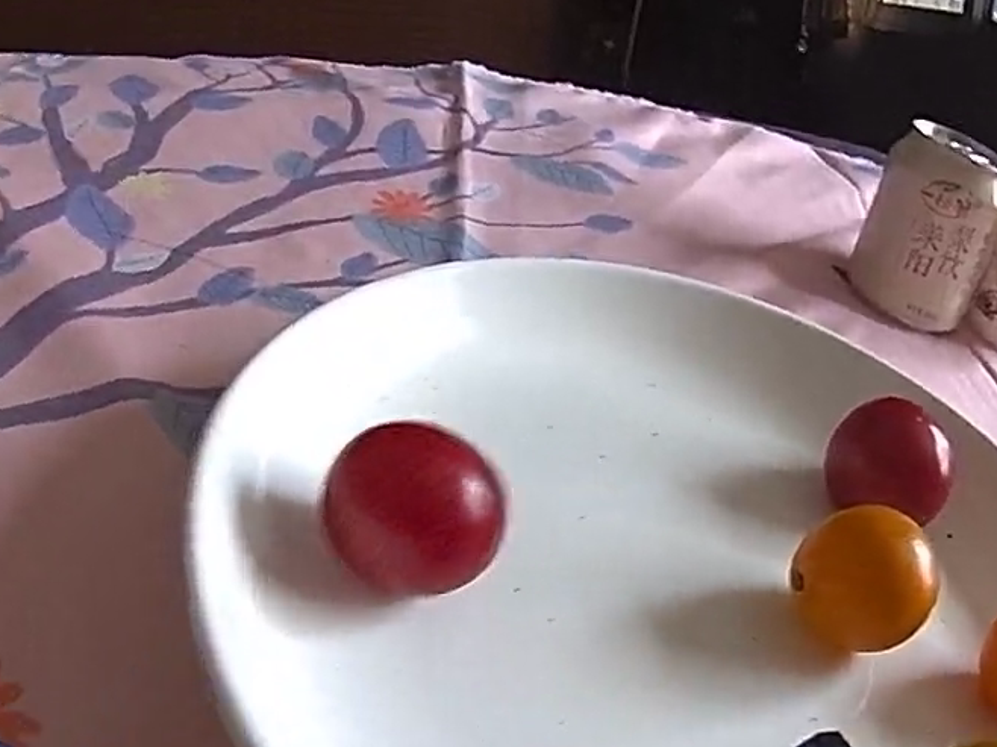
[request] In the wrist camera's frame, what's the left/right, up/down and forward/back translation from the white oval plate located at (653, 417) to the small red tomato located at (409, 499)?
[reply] Left by 7.7 cm, down by 2.4 cm and back by 9.3 cm.
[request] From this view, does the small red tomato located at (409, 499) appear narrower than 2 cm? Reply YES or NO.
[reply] NO.
